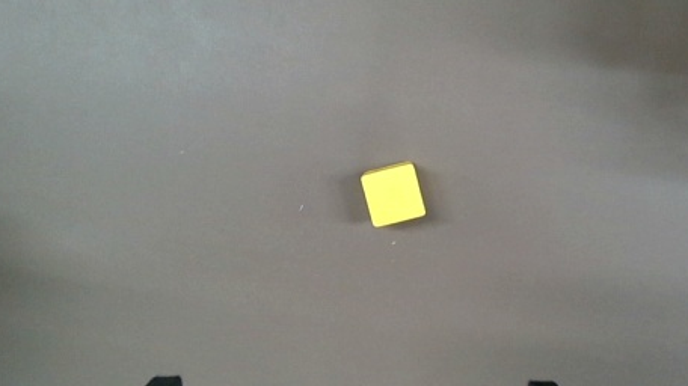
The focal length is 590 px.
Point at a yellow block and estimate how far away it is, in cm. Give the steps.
Pixel: (393, 195)
Endpoints: (386, 166), (400, 224)
Size in the image = sqrt((400 - 386)^2 + (224 - 166)^2) = 60 px
Physical size ≈ 5.5 cm
Depth = focal length * physical size / size in the image = 590 * 5.5 / 60 = 54.1 cm
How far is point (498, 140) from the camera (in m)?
0.58
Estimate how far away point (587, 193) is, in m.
0.58
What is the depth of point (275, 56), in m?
0.57
